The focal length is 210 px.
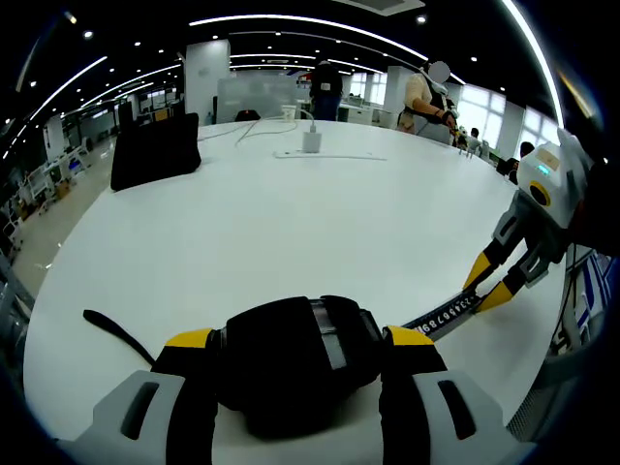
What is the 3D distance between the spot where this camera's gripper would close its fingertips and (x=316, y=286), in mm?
71

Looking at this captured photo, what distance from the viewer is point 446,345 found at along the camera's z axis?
0.456 feet

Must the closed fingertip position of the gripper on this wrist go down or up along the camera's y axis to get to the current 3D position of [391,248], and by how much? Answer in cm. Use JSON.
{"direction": "up", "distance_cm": 4.3}

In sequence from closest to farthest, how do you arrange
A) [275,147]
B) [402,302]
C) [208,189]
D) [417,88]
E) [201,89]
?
[402,302]
[208,189]
[275,147]
[417,88]
[201,89]

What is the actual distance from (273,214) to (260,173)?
0.14 m

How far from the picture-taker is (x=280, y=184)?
33.5 centimetres

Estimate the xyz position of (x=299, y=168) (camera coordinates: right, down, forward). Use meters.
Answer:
(-0.011, -0.137, 0.398)

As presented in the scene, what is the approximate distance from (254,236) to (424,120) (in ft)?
4.89

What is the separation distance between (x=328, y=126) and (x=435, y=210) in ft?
2.25

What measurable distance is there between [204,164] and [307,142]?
24.5 cm

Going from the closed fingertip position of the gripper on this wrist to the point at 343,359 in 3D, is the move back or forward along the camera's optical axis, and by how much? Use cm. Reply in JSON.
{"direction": "back", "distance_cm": 5.7}

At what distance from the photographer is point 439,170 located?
0.53 metres

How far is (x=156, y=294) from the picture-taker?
15.3 cm

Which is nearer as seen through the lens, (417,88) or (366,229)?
(366,229)

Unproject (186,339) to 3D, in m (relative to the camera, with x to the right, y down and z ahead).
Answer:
(-0.059, 0.051, 0.079)

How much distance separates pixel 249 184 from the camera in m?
0.33

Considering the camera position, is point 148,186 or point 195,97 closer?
point 148,186

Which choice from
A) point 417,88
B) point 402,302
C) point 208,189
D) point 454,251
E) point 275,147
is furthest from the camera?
point 417,88

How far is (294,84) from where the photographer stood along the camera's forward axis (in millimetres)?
902

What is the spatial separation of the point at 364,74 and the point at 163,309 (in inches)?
281.78

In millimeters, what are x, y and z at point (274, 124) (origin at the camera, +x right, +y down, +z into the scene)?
(-131, -479, 783)

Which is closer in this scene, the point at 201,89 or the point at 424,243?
the point at 424,243

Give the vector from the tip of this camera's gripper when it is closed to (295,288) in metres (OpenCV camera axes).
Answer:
(-0.012, -0.011, 0.066)

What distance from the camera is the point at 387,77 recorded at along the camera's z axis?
4.36 metres

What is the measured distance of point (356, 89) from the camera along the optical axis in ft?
16.49

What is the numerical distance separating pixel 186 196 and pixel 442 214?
450 millimetres

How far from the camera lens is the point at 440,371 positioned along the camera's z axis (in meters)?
0.06
